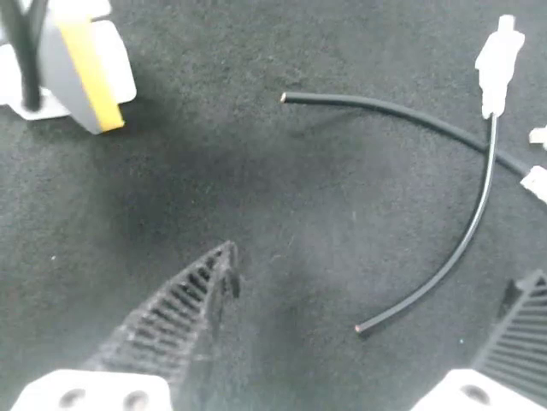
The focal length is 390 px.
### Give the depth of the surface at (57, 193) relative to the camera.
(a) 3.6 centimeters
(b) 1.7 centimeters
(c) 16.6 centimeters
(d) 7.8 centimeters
(c) 16.6 centimeters

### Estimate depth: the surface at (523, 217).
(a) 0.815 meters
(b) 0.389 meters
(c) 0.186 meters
(c) 0.186 meters

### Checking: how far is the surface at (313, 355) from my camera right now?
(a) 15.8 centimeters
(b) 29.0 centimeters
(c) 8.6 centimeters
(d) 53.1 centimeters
(a) 15.8 centimeters

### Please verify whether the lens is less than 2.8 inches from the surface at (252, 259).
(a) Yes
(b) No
(b) No

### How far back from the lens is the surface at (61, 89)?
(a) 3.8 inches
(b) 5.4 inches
(b) 5.4 inches

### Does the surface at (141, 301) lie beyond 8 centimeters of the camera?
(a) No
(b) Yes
(b) Yes

